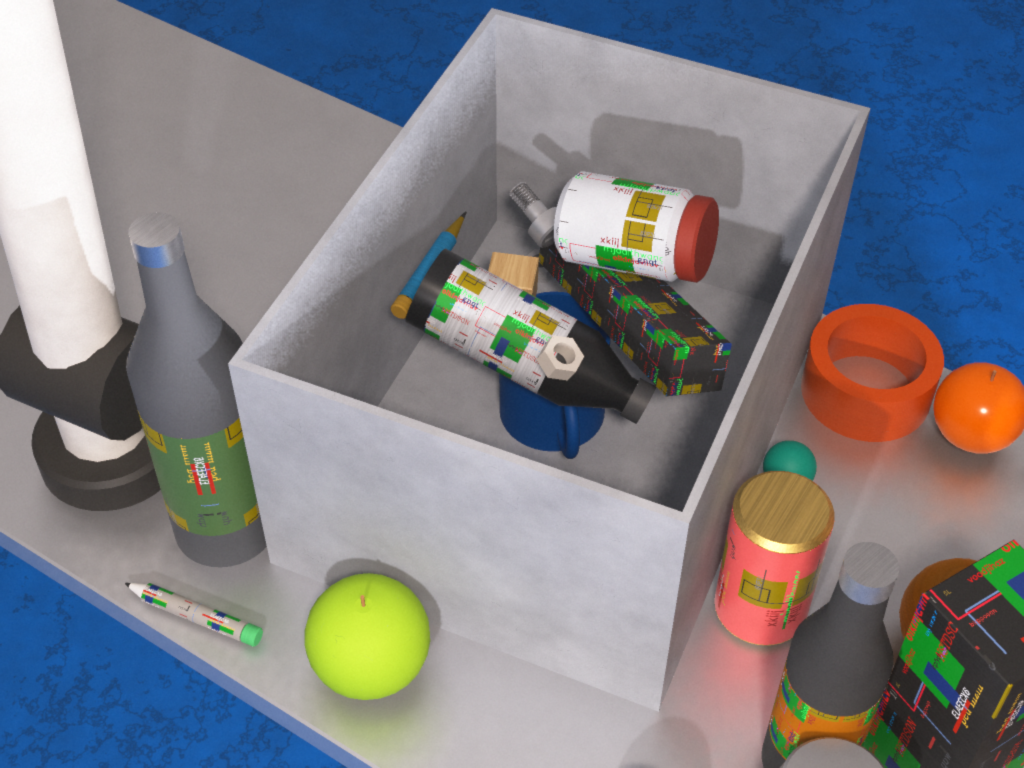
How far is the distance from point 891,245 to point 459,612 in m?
1.453

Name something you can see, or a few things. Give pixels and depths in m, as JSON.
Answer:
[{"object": "nut", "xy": [566, 351], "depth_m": 1.026}, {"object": "jar", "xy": [636, 227], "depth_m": 1.048}]

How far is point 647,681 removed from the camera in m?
0.998

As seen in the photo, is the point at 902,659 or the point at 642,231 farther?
the point at 642,231

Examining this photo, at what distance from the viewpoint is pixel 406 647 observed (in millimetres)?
983

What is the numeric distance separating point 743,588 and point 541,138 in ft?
1.404

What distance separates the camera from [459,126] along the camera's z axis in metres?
1.165

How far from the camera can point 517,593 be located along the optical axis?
0.985 metres

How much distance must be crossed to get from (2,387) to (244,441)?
7.61 inches

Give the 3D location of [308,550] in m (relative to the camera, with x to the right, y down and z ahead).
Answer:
(-0.143, 0.117, 1.060)

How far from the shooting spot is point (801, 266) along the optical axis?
98.8cm

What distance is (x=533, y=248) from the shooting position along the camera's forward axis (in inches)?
51.40

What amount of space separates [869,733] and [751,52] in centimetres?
181.8

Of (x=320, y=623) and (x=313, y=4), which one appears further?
(x=313, y=4)

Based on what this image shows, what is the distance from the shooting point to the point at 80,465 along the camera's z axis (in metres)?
1.111

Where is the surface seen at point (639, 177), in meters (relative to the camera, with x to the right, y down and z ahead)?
(0.103, -0.168, 1.223)

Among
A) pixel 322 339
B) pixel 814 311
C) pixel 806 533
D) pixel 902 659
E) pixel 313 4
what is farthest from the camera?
pixel 313 4

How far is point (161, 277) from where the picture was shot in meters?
0.901
